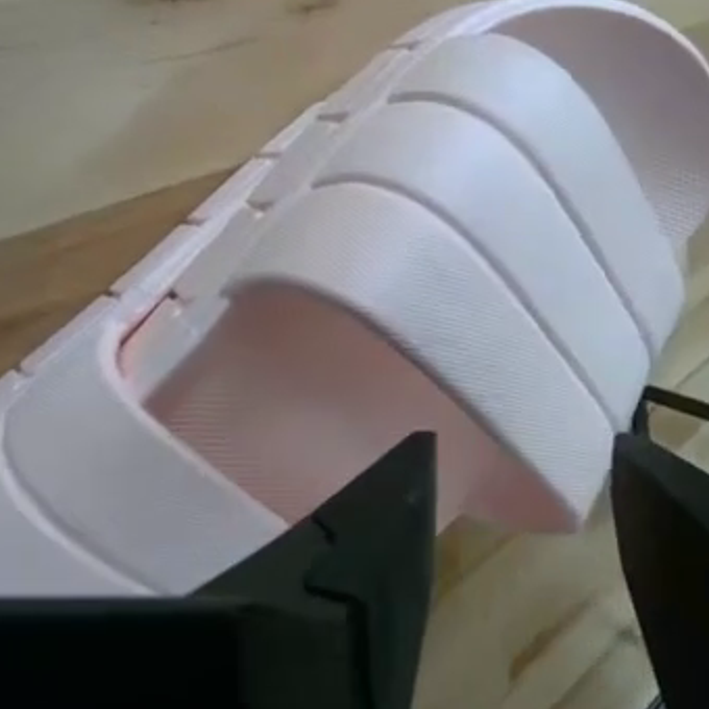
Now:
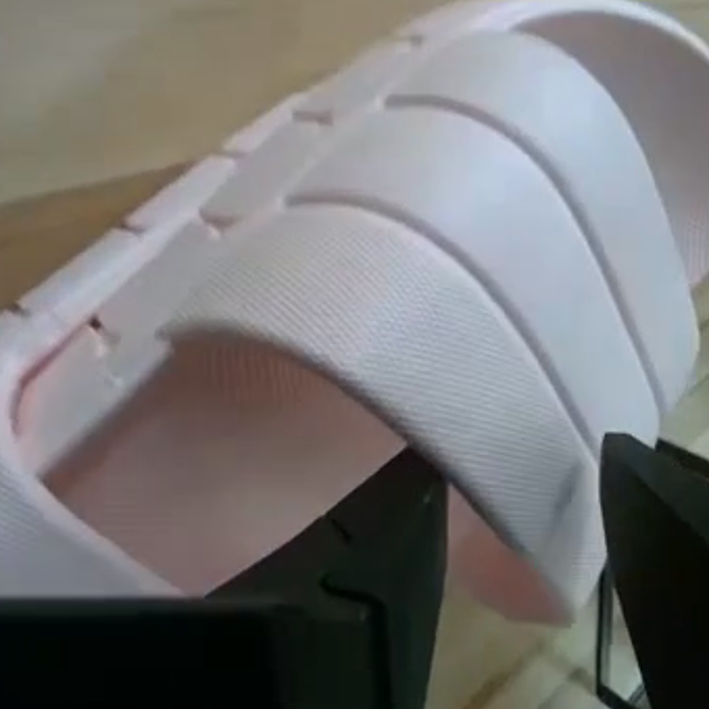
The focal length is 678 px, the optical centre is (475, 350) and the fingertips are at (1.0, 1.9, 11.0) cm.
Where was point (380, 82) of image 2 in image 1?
[383, 84]
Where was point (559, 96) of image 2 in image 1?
[528, 85]
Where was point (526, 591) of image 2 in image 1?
[541, 507]
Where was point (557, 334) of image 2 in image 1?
[541, 286]
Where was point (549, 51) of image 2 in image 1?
[517, 47]
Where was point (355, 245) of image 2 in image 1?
[368, 213]
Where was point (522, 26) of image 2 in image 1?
[494, 28]
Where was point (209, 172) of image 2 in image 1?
[251, 171]
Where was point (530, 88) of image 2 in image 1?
[502, 80]
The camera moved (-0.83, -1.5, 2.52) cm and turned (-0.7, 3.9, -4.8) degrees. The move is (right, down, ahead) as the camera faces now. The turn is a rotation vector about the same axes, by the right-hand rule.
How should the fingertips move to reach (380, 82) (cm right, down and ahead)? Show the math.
Same point in image 1: (383, 84)
Lens distortion: small
With the camera's turn undone = (383, 84) rotated by (0.7, -3.9, 4.8) degrees = (358, 63)
Shift in x = 358 − 380 = -22 px
Pixels from centre = 358 − 475 = -117 px
Depth = (focal length × move right − pixels from centre × move ahead) ÷ shift = (678 × (-0.83) − (-117) × 2.52) ÷ (-22) = (-562.74 − (-294.84)) ÷ (-22) = -267.9 ÷ (-22) = 12.2 cm
Right of the camera = (x − centre x) × depth ÷ focal length = (380 − 475) × 12.2 ÷ 678 = -1.7 cm
Down from the camera = (y − centre y) × depth ÷ focal length = (82 − 350) × 12.2 ÷ 678 = -4.8 cm
Offset = (right, down, depth) − fingertips = (-1.7, -4.8, 12.2) − (1.0, 1.9, 11.0) = (-2.7, -6.7, 1.2) cm
If I closed now, would that point be between the fingertips? no
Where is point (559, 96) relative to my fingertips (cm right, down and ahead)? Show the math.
Same point in image 1: (528, 85)
Lens distortion: small
With the camera's turn undone = (528, 85) rotated by (0.7, -3.9, 4.8) degrees = (504, 80)
Shift in x = 504 − 559 = -55 px
Pixels from centre = 504 − 475 = 29 px
Depth = (focal length × move right − pixels from centre × move ahead) ÷ shift = (678 × (-0.83) − 29 × 2.52) ÷ (-55) = (-562.74 − 73.08) ÷ (-55) = -635.82 ÷ (-55) = 11.6 cm
Right of the camera = (x − centre x) × depth ÷ focal length = (559 − 475) × 11.6 ÷ 678 = 1.4 cm
Down from the camera = (y − centre y) × depth ÷ focal length = (96 − 350) × 11.6 ÷ 678 = -4.3 cm
Offset = (right, down, depth) − fingertips = (1.4, -4.3, 11.6) − (1.0, 1.9, 11.0) = (0.4, -6.2, 0.6) cm
If I closed now, would that point be between the fingertips? no
